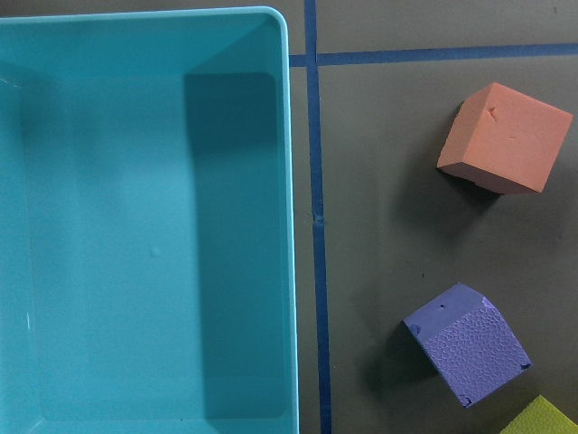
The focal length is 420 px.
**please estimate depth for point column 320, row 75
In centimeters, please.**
35.4 centimeters

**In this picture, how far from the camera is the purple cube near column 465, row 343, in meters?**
0.308 meters

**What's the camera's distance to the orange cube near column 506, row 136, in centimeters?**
29.9 centimeters

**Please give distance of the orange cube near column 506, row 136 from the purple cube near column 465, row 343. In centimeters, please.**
15.2 centimeters

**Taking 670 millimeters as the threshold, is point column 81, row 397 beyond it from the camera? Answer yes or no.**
no

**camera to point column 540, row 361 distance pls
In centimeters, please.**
36.6 centimeters

